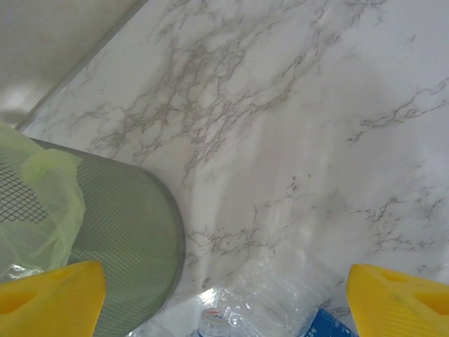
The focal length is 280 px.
Lining my fingers up with the blue label near column 325, row 326 takes a sideways move of 3 inches to the right.
In this camera frame, the fingers aim at the blue label near column 325, row 326 once they move down.
Counting only the direction the gripper points, the blue label near column 325, row 326 is ahead of the jaw tips by 3 inches.
